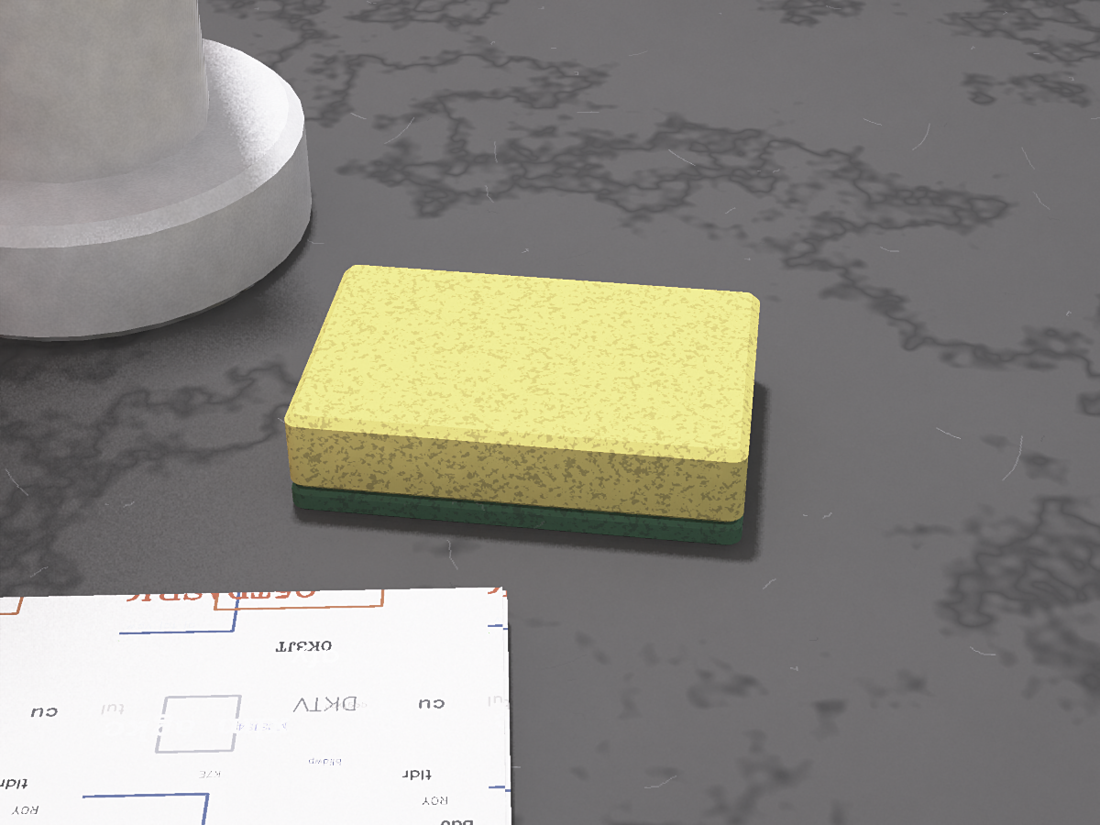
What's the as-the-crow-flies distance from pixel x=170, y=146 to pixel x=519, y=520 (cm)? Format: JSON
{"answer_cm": 15.2}
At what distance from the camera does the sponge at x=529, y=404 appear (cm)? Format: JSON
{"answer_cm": 42.1}
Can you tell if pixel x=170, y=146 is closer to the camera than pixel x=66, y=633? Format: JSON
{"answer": false}
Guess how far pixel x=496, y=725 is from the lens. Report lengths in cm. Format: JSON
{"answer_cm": 36.5}
